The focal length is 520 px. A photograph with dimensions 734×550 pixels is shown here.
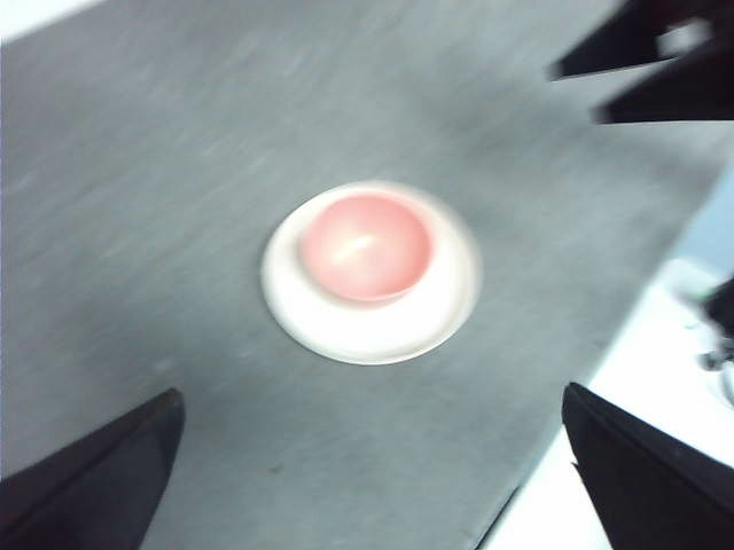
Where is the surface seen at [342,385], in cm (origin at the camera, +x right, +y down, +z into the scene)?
(-2.9, 9.7, 45.9)

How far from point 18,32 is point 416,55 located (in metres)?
0.52

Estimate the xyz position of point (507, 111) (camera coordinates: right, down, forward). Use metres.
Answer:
(0.168, -0.210, 0.668)

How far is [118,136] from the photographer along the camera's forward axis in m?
0.59

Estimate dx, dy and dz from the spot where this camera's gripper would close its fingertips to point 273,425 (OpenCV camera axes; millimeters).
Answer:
(-86, 95, 311)

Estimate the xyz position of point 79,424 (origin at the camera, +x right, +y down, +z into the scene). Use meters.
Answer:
(-0.239, 0.120, 0.423)

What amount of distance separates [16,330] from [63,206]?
140 mm

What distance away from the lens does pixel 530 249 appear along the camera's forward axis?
55.6 cm

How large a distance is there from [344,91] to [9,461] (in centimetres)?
52.1

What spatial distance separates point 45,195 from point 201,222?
16.4 centimetres

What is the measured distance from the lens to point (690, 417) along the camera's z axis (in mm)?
466

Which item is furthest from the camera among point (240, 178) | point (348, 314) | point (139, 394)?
point (240, 178)

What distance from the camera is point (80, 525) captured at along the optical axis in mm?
86

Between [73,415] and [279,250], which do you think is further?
[279,250]

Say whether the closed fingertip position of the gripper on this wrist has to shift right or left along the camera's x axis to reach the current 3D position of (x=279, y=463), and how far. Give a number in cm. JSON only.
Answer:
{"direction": "left", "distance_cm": 7.8}

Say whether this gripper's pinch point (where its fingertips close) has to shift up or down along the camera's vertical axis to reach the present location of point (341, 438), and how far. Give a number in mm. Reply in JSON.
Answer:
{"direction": "down", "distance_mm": 106}

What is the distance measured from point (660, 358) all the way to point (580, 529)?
183mm

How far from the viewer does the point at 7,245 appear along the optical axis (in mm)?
506

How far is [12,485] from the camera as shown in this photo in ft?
0.27

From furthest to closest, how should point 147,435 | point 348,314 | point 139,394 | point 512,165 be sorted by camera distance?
point 512,165 → point 348,314 → point 139,394 → point 147,435

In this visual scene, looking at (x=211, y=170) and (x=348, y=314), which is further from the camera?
(x=211, y=170)

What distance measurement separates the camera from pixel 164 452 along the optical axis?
112 mm

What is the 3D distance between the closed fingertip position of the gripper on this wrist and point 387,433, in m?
0.33

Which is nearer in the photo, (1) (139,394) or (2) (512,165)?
(1) (139,394)

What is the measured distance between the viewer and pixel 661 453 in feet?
0.29

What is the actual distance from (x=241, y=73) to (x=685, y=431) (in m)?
0.63

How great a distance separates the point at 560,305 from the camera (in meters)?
0.52
